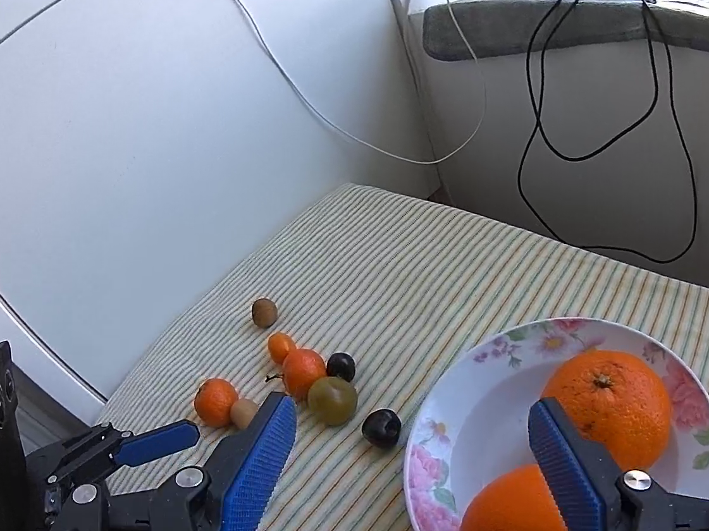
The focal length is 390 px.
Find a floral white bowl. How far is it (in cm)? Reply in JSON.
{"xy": [467, 437], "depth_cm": 21.5}
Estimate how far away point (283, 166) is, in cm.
45.1
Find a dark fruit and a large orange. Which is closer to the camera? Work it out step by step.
Dark fruit: at (382, 426), depth ≈ 23.3 cm
Large orange: at (611, 395), depth ≈ 15.9 cm
Comparison: 15.9 < 23.3
Closer to the camera: large orange
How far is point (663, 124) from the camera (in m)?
0.334
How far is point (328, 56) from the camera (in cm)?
42.9
